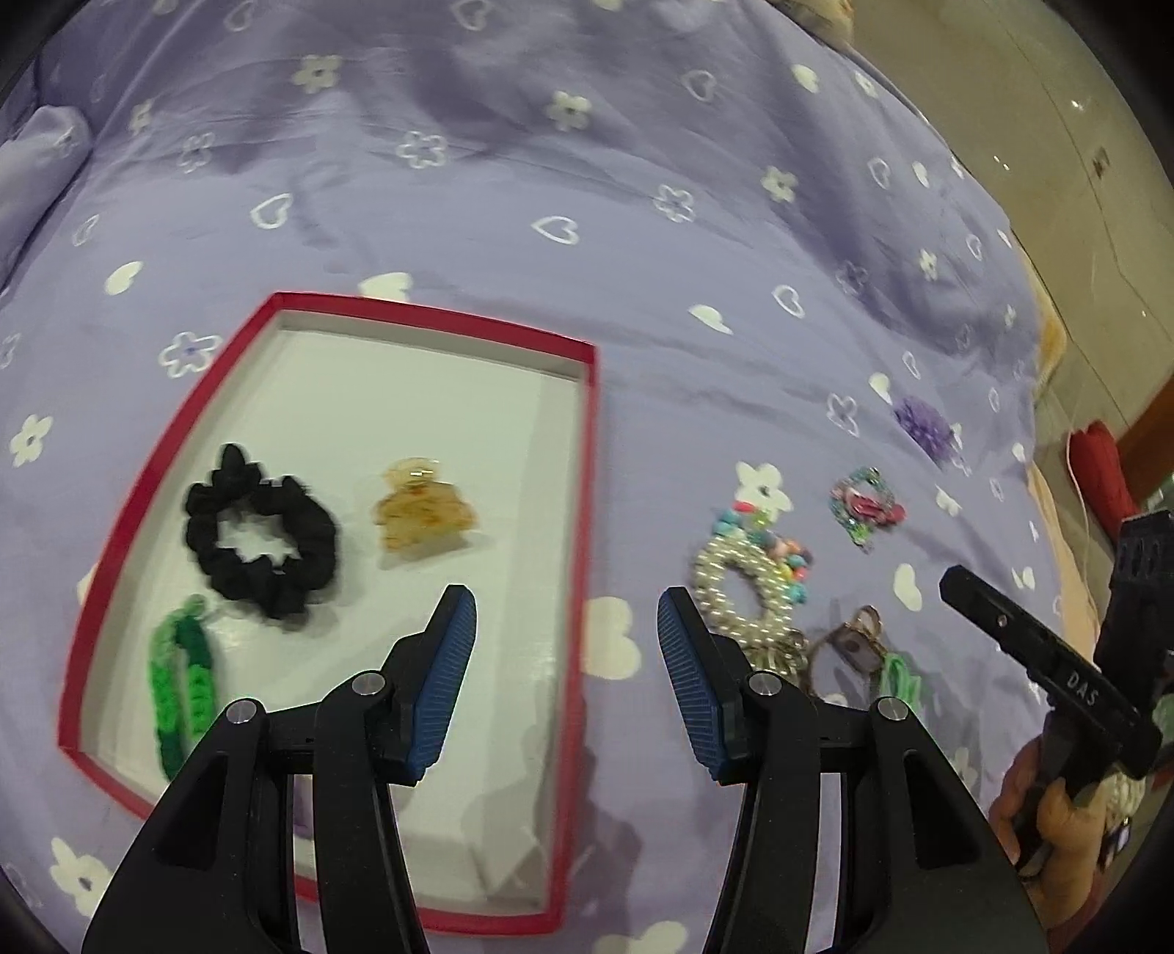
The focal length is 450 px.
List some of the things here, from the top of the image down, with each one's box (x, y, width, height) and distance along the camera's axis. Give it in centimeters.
- purple hair tie: [895, 397, 58, 68], 35.6 cm
- black scrunchie: [184, 444, 154, 175], 15.0 cm
- yellow hair claw clip: [375, 458, 101, 94], 18.2 cm
- colorful bead bracelet: [829, 467, 77, 85], 28.2 cm
- colorful bead bracelet: [693, 503, 118, 180], 23.2 cm
- green braided bracelet: [878, 652, 44, 64], 20.7 cm

